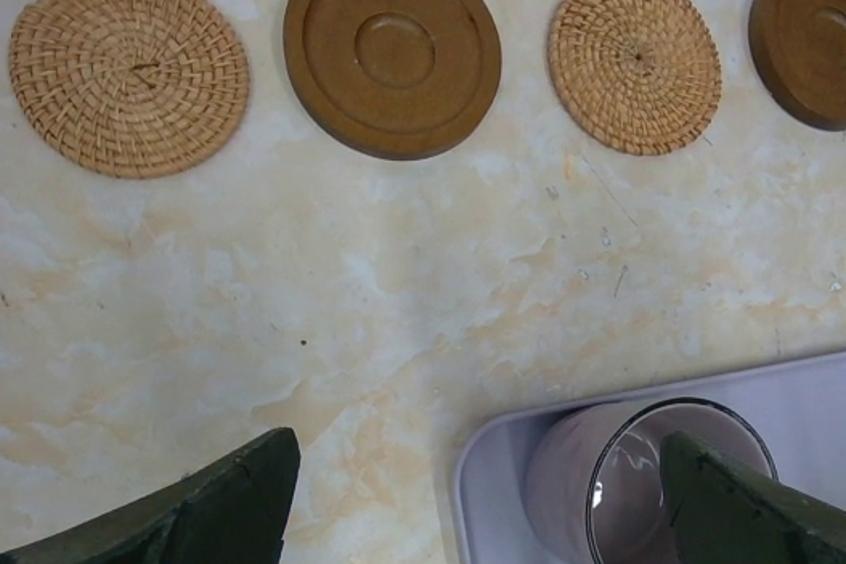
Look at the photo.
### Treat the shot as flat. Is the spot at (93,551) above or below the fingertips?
In the shot, the spot at (93,551) is below the fingertips.

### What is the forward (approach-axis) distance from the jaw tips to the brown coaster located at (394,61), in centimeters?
The fingertips would come level with the brown coaster located at (394,61) after a forward move of 23.8 centimeters.

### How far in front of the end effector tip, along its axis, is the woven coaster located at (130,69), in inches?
Measured along the approach axis, the fingertips are short of the woven coaster located at (130,69) by 8.0 inches.

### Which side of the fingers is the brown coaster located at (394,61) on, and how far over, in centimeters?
Compared with the fingertips, the brown coaster located at (394,61) sits off to the side by 4.4 centimeters to the left.

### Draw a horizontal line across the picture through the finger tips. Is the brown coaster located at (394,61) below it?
No.

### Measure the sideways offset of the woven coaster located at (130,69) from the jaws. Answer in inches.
Compared with the fingertips, the woven coaster located at (130,69) sits off to the side by 6.3 inches to the left.

